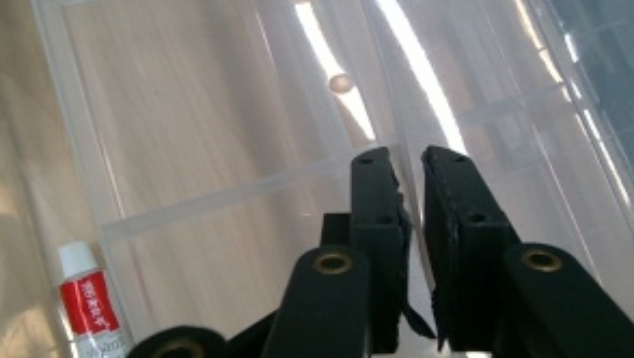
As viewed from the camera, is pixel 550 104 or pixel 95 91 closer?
pixel 95 91

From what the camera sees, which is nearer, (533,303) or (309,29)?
(533,303)

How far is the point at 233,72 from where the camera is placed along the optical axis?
0.961ft

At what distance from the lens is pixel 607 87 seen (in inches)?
12.81

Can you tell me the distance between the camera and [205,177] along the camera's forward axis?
27.8cm

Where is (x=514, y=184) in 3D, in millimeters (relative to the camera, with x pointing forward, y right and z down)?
(308, 135, 4)

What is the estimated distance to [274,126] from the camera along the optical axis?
0.29 m

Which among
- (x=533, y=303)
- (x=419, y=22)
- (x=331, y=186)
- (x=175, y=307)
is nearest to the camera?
(x=533, y=303)

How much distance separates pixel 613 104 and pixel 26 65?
0.39m

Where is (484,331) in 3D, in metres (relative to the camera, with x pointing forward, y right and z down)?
(0.079, 0.029, 0.026)

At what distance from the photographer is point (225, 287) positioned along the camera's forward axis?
26.9cm

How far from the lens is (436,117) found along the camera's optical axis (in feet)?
1.02

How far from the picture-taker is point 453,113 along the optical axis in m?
0.31

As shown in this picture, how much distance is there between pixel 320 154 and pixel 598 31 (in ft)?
0.78

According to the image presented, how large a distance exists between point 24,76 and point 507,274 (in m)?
0.29

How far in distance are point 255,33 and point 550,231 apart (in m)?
0.24

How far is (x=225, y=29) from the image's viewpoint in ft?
0.98
